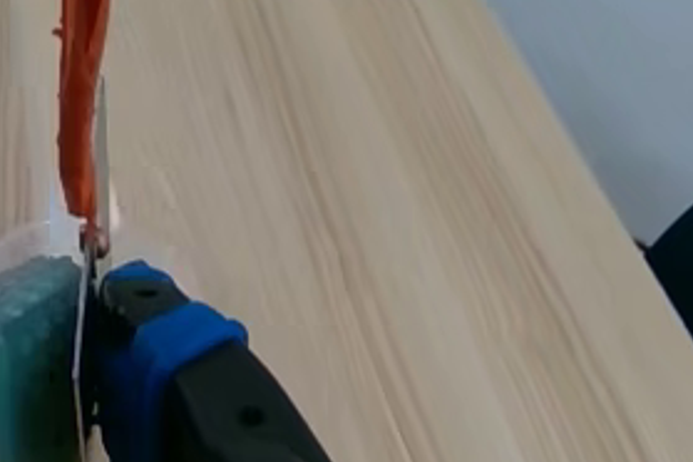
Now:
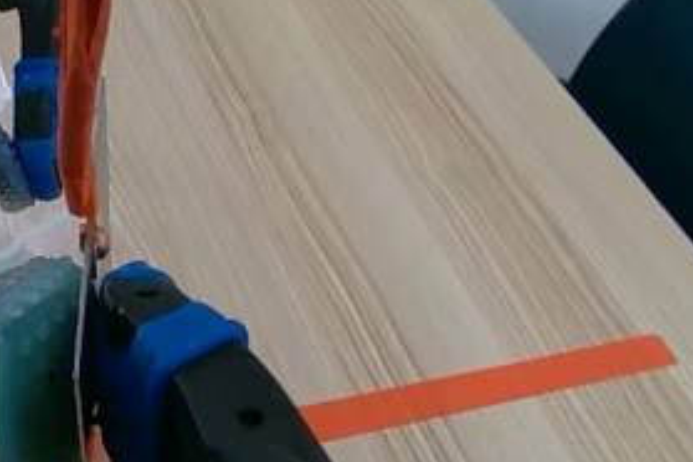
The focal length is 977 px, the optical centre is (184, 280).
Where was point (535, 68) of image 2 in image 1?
[618, 235]
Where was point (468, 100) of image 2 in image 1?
[553, 269]
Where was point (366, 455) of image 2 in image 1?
out of view
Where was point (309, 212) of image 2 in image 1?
[384, 366]
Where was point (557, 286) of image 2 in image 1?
out of view
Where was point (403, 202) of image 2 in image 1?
[477, 369]
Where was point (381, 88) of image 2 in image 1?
[469, 244]
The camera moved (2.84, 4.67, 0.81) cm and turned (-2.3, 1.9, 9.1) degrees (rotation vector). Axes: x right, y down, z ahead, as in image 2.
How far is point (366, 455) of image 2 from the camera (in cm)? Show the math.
Match in image 1: out of view, so can't triangulate
Depth by eye ≈ 43.4 cm
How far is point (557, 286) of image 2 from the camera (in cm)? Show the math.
Match in image 1: out of view, so can't triangulate
Depth by eye ≈ 51.2 cm
